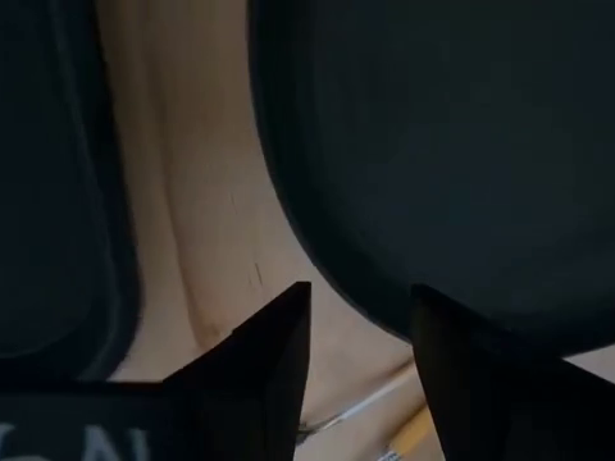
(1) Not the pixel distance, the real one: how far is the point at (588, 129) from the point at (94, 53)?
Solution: 179 mm
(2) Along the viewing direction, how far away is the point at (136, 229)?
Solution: 155 mm
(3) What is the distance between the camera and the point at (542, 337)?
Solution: 196 mm
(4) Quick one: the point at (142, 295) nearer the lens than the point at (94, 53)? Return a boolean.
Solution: false
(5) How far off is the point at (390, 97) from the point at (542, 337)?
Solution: 142 mm
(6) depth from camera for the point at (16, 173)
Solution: 136 mm
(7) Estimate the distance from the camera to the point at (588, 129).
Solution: 161 mm
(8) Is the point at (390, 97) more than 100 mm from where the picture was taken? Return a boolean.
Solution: true
